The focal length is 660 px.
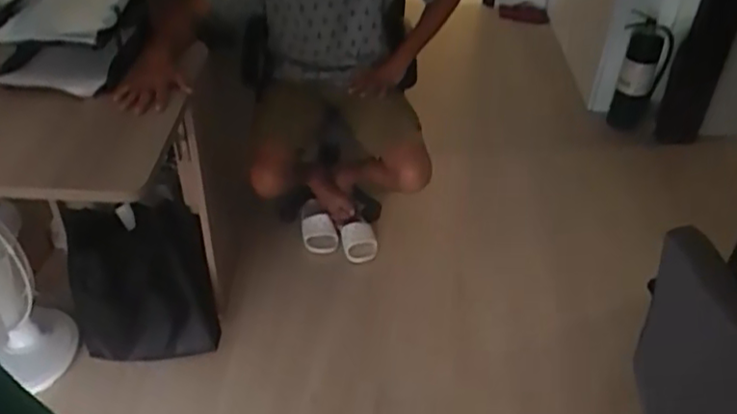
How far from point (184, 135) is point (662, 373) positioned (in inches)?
50.83

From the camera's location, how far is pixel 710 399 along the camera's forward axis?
4.589 feet

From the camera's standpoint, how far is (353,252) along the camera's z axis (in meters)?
2.092

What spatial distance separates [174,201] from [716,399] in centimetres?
138.2

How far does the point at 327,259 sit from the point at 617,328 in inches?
38.04

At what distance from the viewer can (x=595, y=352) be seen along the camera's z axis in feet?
5.356

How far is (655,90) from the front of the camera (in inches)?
75.31

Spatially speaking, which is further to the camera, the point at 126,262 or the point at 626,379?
the point at 126,262

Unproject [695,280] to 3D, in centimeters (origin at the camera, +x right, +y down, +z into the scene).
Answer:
(60.8, 13.7, 124.1)

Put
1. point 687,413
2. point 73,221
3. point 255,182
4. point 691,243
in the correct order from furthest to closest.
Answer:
1. point 255,182
2. point 73,221
3. point 687,413
4. point 691,243

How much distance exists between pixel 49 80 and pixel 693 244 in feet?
4.684

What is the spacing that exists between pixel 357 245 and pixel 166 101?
743 mm

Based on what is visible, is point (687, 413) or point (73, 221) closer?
point (687, 413)

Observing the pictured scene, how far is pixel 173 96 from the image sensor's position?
5.364 ft

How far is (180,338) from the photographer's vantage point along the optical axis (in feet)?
6.067

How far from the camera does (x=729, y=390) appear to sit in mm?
1377

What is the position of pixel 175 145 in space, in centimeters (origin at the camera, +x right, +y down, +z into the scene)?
(-50.7, -16.1, 174.0)

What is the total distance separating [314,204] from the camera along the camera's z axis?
2.437 meters

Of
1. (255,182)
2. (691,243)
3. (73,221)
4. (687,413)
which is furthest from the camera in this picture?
(255,182)

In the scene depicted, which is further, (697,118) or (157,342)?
(697,118)

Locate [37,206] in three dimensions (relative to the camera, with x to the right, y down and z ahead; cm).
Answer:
(-110.3, -0.2, 220.0)

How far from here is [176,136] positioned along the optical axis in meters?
1.752

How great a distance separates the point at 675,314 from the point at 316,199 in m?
1.411
